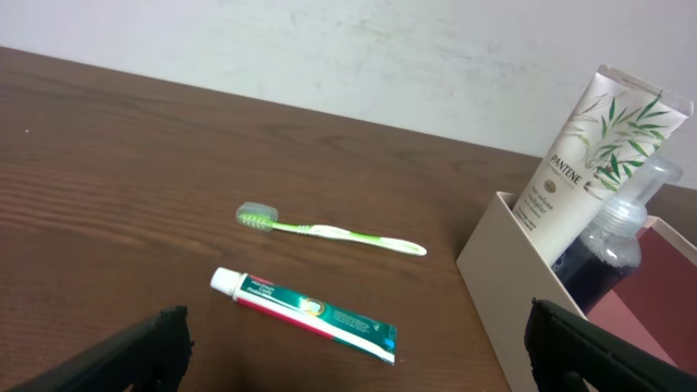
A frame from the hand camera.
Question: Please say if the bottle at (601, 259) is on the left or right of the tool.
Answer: From what I can see, right.

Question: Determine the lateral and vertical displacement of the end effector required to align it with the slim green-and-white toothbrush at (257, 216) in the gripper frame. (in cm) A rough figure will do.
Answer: Move 9 centimeters left and 9 centimeters down.

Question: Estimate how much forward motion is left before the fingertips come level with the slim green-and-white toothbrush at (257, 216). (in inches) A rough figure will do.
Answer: Looks like 9 inches.

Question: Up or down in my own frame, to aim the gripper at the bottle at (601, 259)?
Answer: You'd move down.

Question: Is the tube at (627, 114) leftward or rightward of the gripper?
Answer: Right, as far as I can tell.

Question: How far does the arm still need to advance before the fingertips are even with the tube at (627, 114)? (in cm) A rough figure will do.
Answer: 15 centimeters forward.

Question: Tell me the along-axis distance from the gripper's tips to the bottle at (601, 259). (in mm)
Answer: 139 millimeters ahead.

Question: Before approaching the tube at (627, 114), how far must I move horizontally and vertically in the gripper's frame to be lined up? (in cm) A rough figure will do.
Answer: Go 17 centimeters right and 2 centimeters up.

